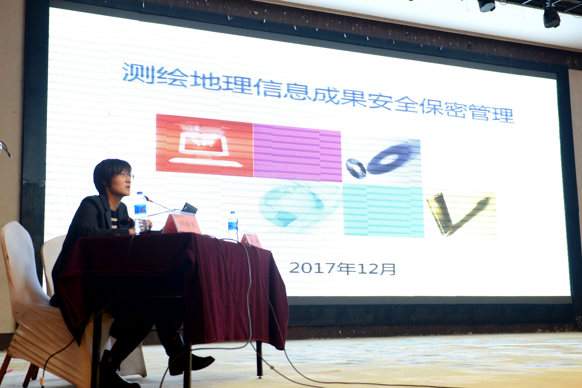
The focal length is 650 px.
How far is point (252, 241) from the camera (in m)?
3.910
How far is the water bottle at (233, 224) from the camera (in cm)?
395.0
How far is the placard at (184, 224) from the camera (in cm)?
274.0
